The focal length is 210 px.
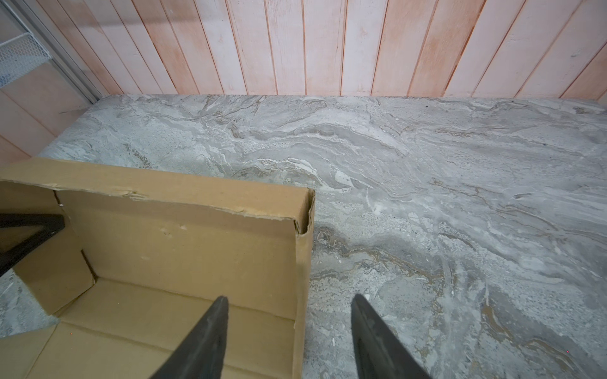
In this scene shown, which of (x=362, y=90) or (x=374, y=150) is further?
(x=362, y=90)

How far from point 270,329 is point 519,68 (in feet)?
1.825

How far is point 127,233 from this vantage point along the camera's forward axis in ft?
0.756

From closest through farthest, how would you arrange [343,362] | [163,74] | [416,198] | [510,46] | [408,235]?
1. [343,362]
2. [408,235]
3. [416,198]
4. [510,46]
5. [163,74]

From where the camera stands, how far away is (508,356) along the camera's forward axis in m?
0.201

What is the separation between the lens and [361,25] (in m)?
0.376

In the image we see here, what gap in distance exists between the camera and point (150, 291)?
0.262 meters

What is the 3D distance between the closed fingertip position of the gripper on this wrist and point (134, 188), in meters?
0.143

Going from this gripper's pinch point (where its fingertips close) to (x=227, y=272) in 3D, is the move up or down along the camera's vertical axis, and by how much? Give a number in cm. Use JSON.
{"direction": "down", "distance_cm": 3.6}

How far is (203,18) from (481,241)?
58.0 cm

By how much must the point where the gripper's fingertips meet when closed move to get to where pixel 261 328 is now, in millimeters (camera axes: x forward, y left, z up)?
(135, 27, -95)

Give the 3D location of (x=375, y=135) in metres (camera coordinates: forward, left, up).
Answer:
(0.387, -0.159, 0.086)

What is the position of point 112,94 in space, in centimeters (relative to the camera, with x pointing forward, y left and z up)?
(62.9, 52.0, 25.3)

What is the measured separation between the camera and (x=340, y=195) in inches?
12.75

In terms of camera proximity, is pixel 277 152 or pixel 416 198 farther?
pixel 277 152

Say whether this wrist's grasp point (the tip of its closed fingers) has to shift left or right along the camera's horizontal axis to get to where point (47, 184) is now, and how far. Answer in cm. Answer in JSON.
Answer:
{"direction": "left", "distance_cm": 19.1}

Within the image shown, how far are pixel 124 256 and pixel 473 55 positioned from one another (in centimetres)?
60.3

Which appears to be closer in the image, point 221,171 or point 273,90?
point 221,171

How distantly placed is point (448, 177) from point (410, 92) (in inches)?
8.14

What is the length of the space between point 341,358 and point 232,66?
0.529 m

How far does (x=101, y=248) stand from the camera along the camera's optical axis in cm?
24.8

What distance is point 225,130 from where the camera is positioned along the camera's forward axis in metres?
0.448

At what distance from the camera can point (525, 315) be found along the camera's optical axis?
0.710 feet

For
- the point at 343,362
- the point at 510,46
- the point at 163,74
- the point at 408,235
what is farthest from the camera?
the point at 163,74

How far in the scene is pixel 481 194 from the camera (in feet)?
0.974

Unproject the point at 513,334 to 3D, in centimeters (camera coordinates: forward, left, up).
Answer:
(20.9, -22.2, -13.8)

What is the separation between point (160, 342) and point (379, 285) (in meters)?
0.248
